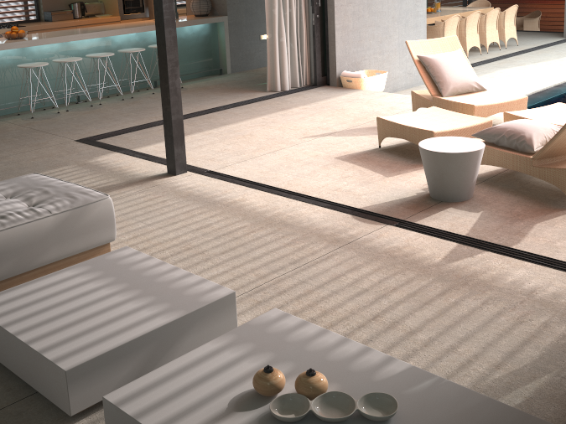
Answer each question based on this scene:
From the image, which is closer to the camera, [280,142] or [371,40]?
[280,142]

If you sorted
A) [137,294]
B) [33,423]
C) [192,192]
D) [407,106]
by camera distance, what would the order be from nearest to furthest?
[33,423] → [137,294] → [192,192] → [407,106]

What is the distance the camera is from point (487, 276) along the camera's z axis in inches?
165

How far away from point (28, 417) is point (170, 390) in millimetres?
721

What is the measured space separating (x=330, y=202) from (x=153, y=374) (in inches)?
110

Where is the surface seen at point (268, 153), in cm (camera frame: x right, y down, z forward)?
(-13, -54, 690)

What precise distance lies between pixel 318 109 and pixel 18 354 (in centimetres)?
592

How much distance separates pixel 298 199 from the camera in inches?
219

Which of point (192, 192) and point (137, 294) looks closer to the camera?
point (137, 294)

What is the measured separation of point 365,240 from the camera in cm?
476

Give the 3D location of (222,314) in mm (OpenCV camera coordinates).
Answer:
(-282, 473, 3541)

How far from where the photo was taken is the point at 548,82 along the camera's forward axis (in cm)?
1121

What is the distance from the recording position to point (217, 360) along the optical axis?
3.00m

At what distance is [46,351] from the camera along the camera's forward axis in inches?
123

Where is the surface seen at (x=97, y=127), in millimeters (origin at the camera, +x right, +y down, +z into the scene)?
(-2067, -936, 8183)

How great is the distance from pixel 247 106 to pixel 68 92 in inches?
98.9

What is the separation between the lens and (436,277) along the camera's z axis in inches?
165

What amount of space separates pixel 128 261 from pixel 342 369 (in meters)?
1.52

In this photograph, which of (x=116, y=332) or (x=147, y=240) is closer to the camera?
(x=116, y=332)

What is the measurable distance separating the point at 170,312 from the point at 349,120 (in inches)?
198

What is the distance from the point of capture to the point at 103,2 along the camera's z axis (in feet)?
40.4

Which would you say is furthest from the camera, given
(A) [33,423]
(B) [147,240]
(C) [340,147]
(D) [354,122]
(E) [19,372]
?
(D) [354,122]

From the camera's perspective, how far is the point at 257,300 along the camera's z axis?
403 cm
